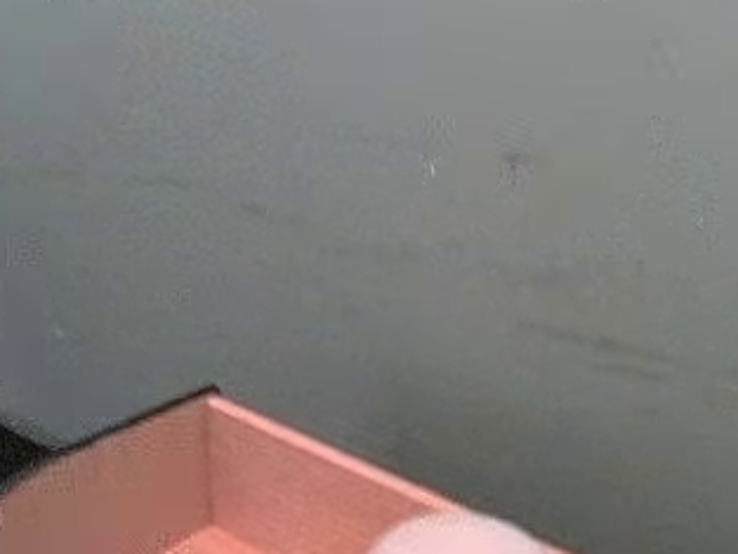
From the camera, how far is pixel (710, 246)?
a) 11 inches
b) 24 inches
a
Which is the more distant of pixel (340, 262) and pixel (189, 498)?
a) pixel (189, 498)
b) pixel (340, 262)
b
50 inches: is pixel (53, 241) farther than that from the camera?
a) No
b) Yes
a
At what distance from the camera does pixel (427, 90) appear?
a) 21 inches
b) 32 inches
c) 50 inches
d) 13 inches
d
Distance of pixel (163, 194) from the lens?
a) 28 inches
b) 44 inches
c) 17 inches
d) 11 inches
c
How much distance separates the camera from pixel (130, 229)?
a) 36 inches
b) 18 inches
b
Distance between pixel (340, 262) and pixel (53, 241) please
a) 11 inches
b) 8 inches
b
